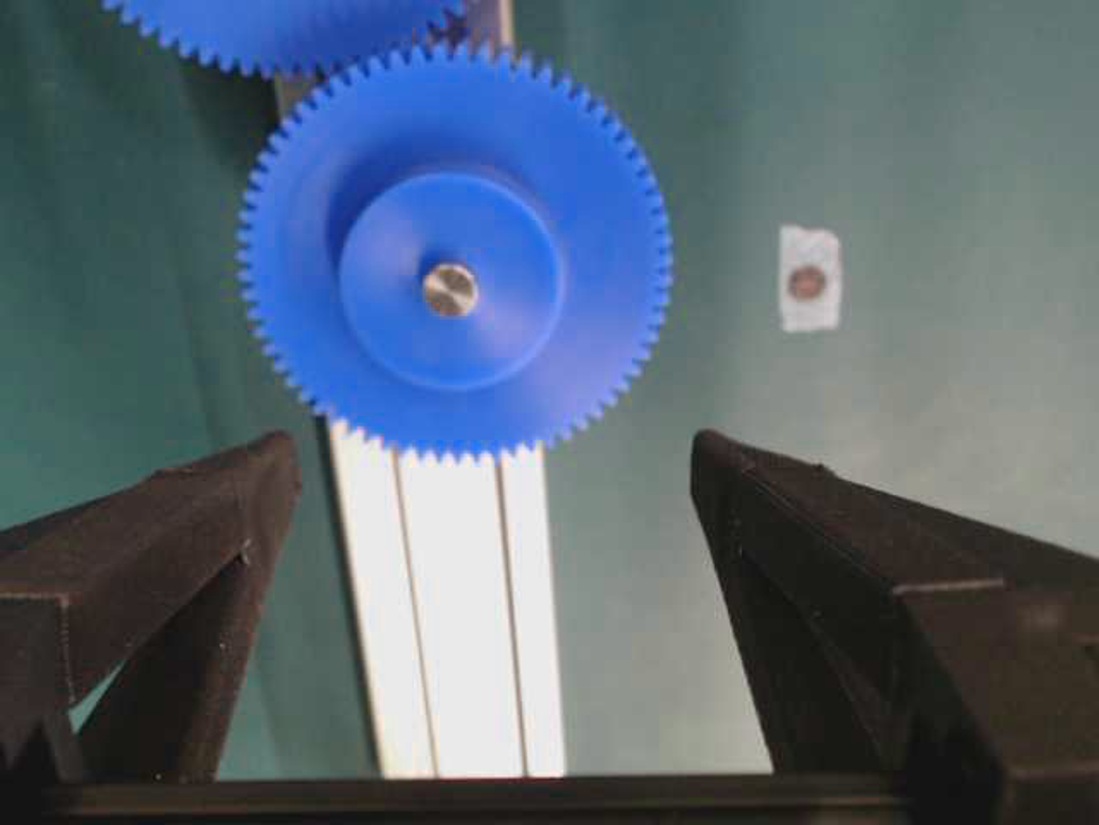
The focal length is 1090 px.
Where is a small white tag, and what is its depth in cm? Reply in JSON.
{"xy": [807, 277], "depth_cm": 33.2}
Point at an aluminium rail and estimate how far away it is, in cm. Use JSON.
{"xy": [450, 602], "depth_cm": 36.1}
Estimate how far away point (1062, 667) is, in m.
0.088
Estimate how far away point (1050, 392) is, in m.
0.345
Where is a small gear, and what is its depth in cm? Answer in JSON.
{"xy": [455, 253], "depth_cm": 24.9}
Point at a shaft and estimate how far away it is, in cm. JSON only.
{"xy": [450, 286], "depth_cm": 25.0}
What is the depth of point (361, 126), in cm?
24.7
